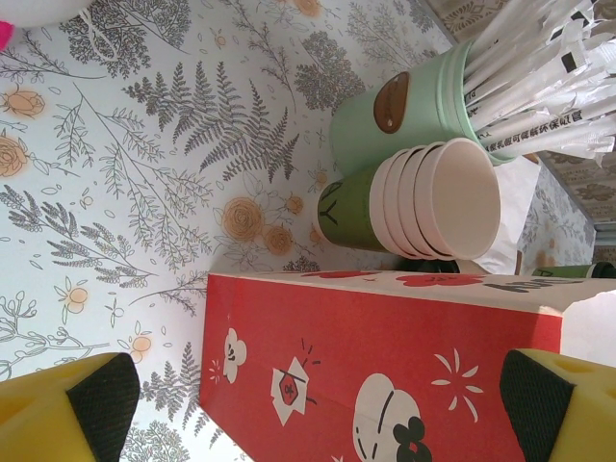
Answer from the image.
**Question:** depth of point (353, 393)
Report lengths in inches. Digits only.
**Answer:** 6.6

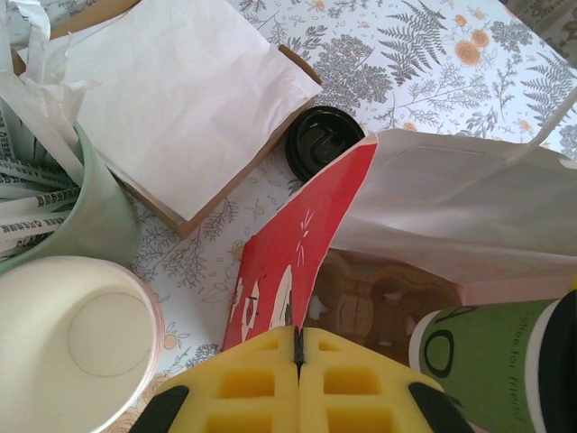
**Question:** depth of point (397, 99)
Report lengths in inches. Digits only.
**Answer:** 17.7

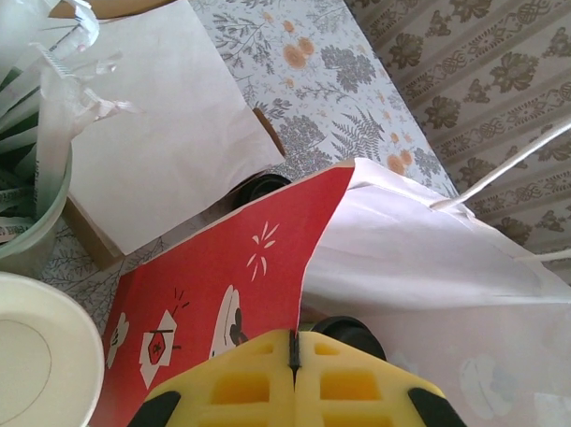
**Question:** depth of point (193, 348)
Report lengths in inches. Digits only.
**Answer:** 5.9

